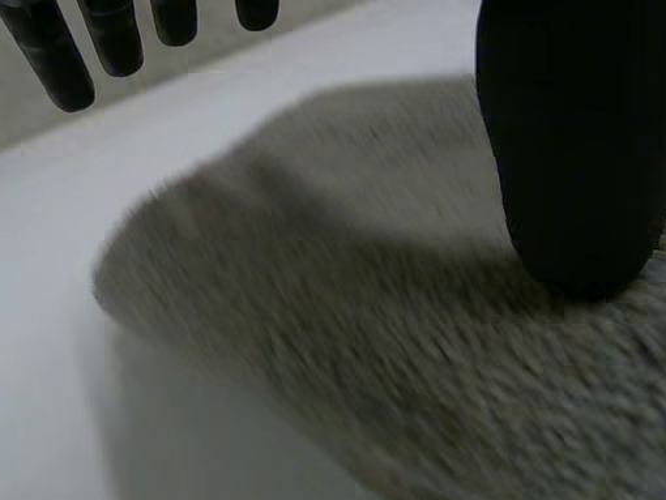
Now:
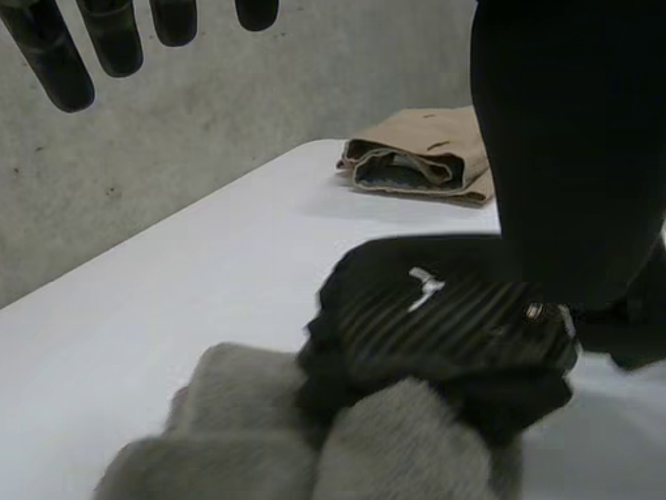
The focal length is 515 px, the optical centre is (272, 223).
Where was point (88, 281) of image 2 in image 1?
[227, 68]
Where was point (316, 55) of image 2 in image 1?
out of view
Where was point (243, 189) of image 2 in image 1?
out of view
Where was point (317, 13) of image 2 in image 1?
out of view
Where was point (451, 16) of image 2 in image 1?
out of view
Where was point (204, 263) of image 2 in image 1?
[342, 48]
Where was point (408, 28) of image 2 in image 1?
out of view
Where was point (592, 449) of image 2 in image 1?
out of view
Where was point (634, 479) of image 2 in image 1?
out of view
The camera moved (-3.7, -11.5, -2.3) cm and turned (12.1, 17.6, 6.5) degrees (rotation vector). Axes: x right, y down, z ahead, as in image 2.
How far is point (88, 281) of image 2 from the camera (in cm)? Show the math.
In image 1: (227, 68)
Lens distortion: small
With the camera's turn undone = (227, 68) rotated by (-12.1, -17.6, -6.5) degrees = (51, 190)
Disparity in y = 190 - 281 = -91 px
Pixels from centre = 190 - 223 = -33 px
Depth = (focal length * move down - pixels from centre * move ahead) / disparity = (515 * (-11.5) - (-33) * (-2.3)) / (-91) = (-5922.5 - 75.9) / (-91) = -5998.4 / (-91) = 65.9 cm
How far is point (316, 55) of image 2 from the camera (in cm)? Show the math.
In image 1: out of view, so can't triangulate
Estimated depth ≈ 103.3 cm
